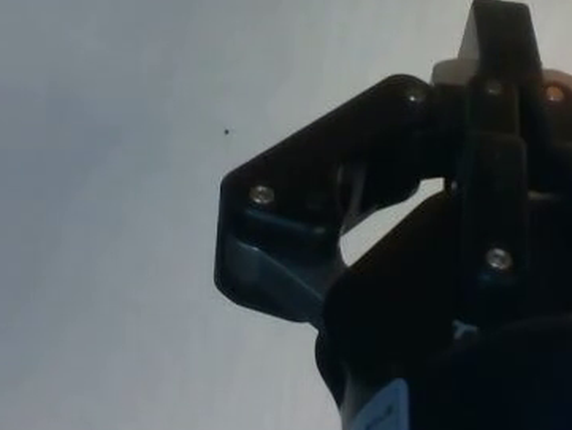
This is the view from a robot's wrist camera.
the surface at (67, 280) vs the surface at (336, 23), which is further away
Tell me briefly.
I think the surface at (67, 280).

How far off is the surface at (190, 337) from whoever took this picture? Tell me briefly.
Maybe 488mm.

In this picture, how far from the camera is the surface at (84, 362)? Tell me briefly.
I'd estimate 497mm.

